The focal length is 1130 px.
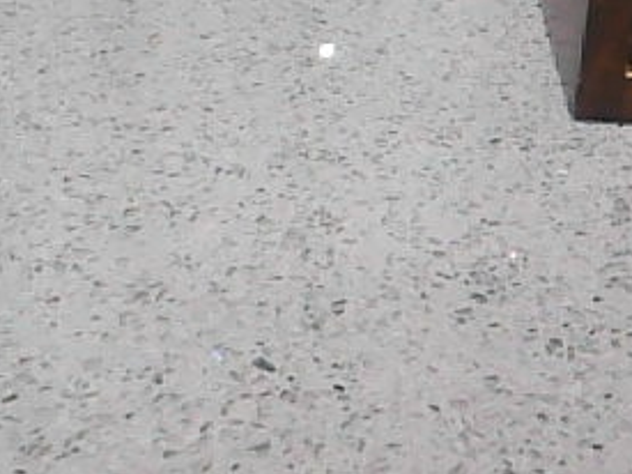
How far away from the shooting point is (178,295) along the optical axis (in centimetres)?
23.4

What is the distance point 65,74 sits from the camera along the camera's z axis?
312mm

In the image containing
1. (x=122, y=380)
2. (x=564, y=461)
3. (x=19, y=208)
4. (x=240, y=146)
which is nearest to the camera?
(x=564, y=461)

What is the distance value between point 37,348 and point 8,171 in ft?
0.22

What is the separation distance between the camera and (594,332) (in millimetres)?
221

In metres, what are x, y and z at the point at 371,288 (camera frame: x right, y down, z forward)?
(0.011, 0.011, 0.234)

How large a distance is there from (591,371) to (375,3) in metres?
0.18

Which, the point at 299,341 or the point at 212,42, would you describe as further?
the point at 212,42

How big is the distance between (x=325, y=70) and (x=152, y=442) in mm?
146

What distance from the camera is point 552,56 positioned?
1.070 feet

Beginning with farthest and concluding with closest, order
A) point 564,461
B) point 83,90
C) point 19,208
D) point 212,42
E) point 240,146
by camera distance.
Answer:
point 212,42 > point 83,90 > point 240,146 > point 19,208 > point 564,461

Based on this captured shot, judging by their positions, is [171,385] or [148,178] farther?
[148,178]

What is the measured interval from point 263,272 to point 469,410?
5.8cm

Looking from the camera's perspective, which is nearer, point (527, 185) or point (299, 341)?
point (299, 341)

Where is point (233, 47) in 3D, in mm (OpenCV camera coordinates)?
(-23, -54, 328)

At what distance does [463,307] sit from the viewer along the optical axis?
0.750ft

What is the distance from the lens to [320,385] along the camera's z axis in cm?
21.0

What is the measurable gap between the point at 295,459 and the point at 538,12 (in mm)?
204

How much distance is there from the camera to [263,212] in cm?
25.8

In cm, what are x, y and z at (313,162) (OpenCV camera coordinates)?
(0.0, -1.8, 27.6)

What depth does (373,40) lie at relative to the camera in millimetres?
334

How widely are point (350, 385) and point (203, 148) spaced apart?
0.09 m

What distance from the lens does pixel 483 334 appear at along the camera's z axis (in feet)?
0.73
